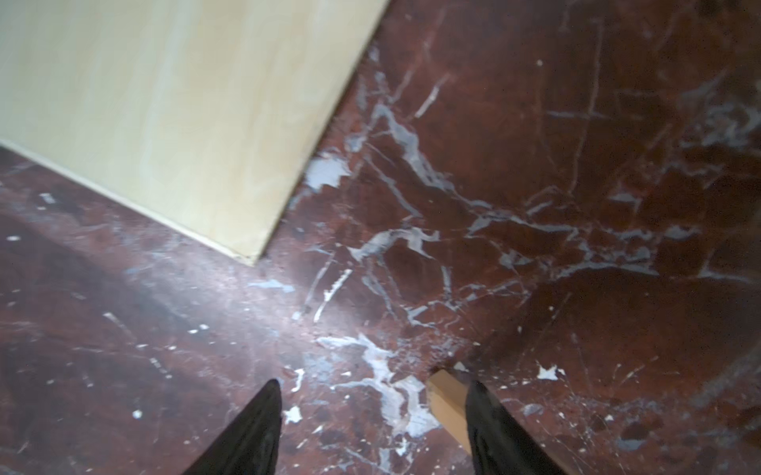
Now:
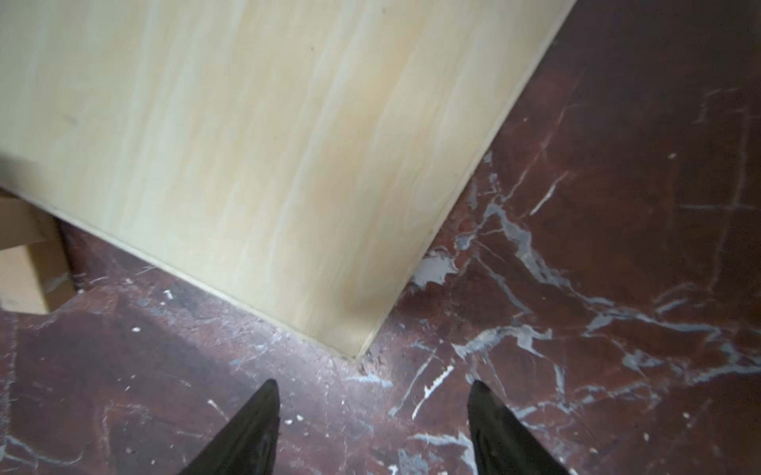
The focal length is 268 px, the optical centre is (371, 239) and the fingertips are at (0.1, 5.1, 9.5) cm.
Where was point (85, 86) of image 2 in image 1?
out of view
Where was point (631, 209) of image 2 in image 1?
[505, 114]
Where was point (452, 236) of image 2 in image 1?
[343, 137]
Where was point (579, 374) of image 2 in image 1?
[463, 274]
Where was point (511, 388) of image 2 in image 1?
[404, 289]
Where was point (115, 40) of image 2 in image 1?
out of view
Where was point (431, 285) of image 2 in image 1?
[325, 188]
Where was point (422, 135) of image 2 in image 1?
[299, 18]
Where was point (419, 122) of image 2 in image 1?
[294, 5]
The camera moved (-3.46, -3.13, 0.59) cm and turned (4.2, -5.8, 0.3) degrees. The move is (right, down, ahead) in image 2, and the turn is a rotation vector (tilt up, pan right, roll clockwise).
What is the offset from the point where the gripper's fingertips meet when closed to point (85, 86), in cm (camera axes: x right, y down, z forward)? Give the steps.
In image 1: out of view, so can't triangulate
Estimated depth ≈ 8.9 cm
Right of the camera ≈ -9.5 cm
Down from the camera ≈ -4.8 cm
Offset = (right, down, depth) - fingertips = (-9.5, -4.8, 8.9) - (0.1, 5.1, 9.5) = (-9.6, -9.9, -0.6) cm
Between the fingers? no
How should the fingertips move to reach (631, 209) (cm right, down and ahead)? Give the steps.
In image 1: (505, 114)
Lens distortion: small
Corrected for the turn = (505, 114) rotated by (-4.2, 5.8, -0.3) degrees = (535, 130)
Parallax in x = 535 - 631 = -96 px
Pixels from centre = 535 - 371 = 164 px
Depth = (focal length · move right - pixels from centre · move ahead) / parallax = (268 · (-3.46) - 164 · 0.59) / (-96) = (-927.28 - 96.76) / (-96) = -1024.04 / (-96) = 10.7 cm
Right of the camera = (x - centre x) · depth / focal length = (631 - 371) · 10.7 / 268 = 10.4 cm
Down from the camera = (y - centre y) · depth / focal length = (209 - 239) · 10.7 / 268 = -1.2 cm
Offset = (right, down, depth) - fingertips = (10.4, -1.2, 10.7) - (0.1, 5.1, 9.5) = (10.3, -6.3, 1.2) cm
Between the fingers? no
